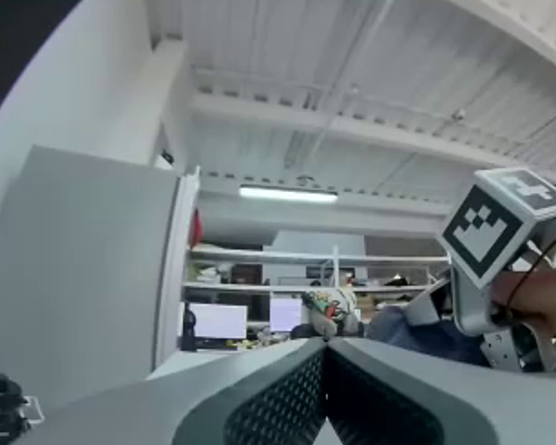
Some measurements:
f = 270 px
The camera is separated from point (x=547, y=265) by 0.5 ft.
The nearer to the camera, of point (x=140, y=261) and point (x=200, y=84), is point (x=140, y=261).
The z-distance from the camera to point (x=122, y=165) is 2.6 ft.
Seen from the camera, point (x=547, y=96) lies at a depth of 6.0 ft.
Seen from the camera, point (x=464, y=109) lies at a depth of 7.4 ft.
